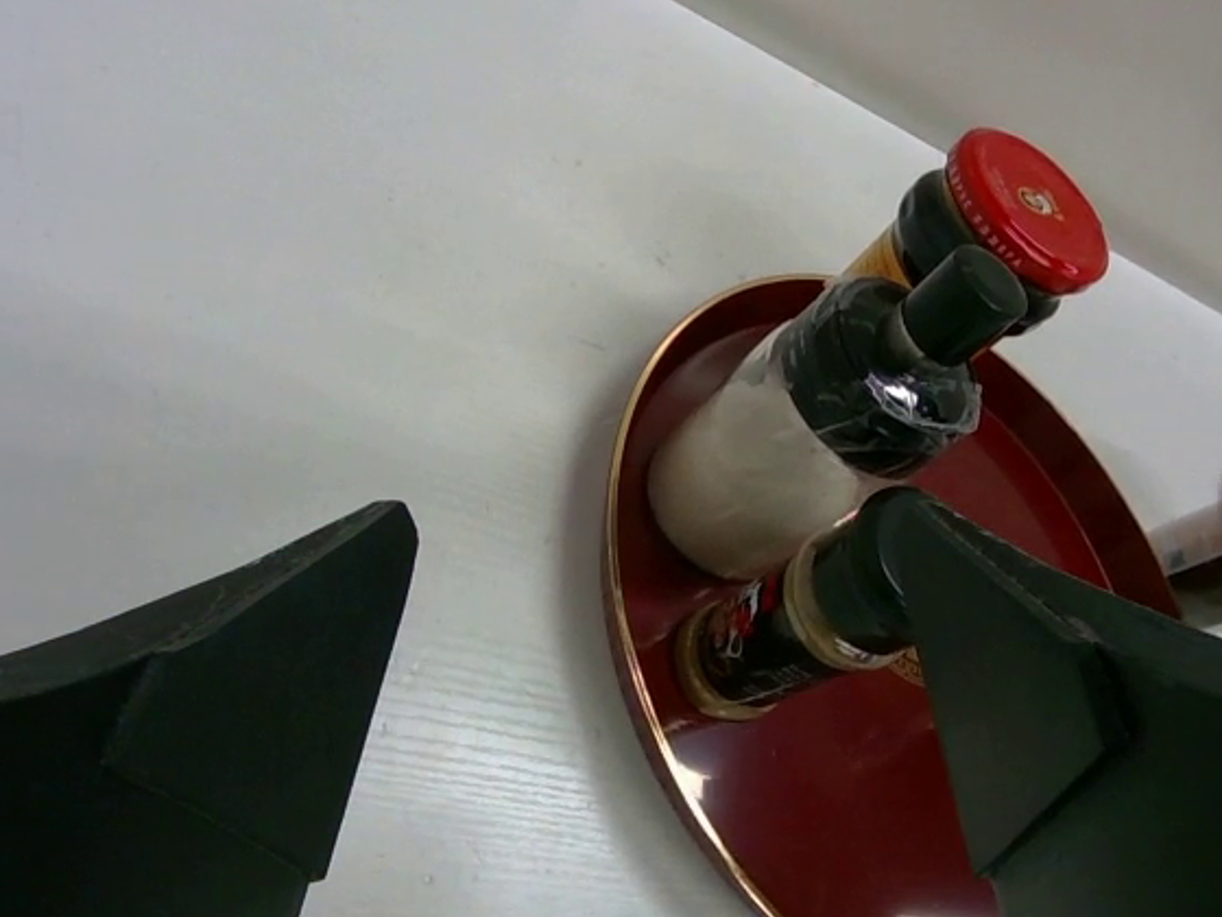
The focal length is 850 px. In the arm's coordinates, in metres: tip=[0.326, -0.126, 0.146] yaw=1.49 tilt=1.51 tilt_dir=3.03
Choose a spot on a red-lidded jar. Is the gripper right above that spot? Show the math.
Red-lidded jar: pixel (1002, 197)
Where the gripper would land: (430, 717)
Gap right in the picture ~ 0.116 m
Gap up in the picture ~ 0.142 m
Picture right, in the arm's axes = (cos(yaw), sin(yaw)) = (cos(1.49), sin(1.49)) = (0.081, 0.997)
Picture up, in the arm's axes = (-sin(yaw), cos(yaw)) = (-0.997, 0.081)
Move = gap right * picture right + gap up * picture up = 0.116 * (0.081, 0.997) + 0.142 * (-0.997, 0.081) = (-0.132, 0.127) m
Goal = tip + move = (0.326, -0.126) + (-0.132, 0.127) = (0.194, 0.001) m
Distance to move = sqrt((-0.132)**2 + 0.127**2) = 0.183 m
Lined up (within 0.02 m)? 0.183 >= 0.02, so no
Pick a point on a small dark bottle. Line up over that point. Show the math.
Small dark bottle: pixel (828, 616)
Where the gripper would land: (430, 717)
Gap right in the picture ~ 0.077 m
Gap up in the picture ~ 0.014 m
Picture right, in the arm's axes = (cos(yaw), sin(yaw)) = (cos(1.49), sin(1.49)) = (0.081, 0.997)
Picture up, in the arm's axes = (-sin(yaw), cos(yaw)) = (-0.997, 0.081)
Move = gap right * picture right + gap up * picture up = 0.077 * (0.081, 0.997) + 0.014 * (-0.997, 0.081) = (-0.008, 0.078) m
Goal = tip + move = (0.326, -0.126) + (-0.008, 0.078) = (0.318, -0.048) m
Distance to move = sqrt((-0.008)**2 + 0.078**2) = 0.078 m
Already lined up (within 0.02 m)? 0.078 >= 0.02, so no
